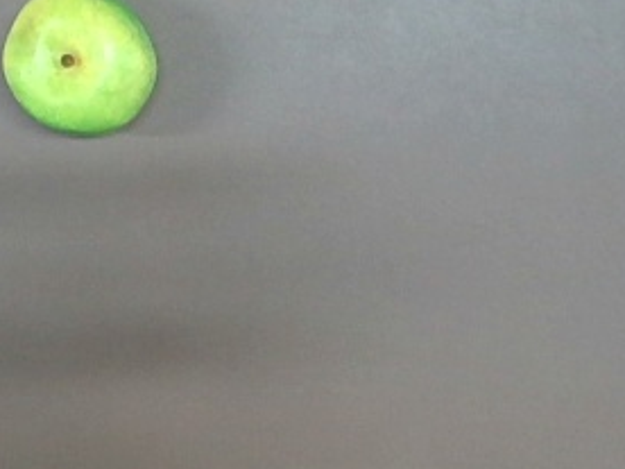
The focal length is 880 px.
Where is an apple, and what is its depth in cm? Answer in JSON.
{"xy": [80, 62], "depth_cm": 45.8}
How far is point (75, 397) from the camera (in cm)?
57.1
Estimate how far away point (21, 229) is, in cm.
54.6
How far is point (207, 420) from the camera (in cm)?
57.1
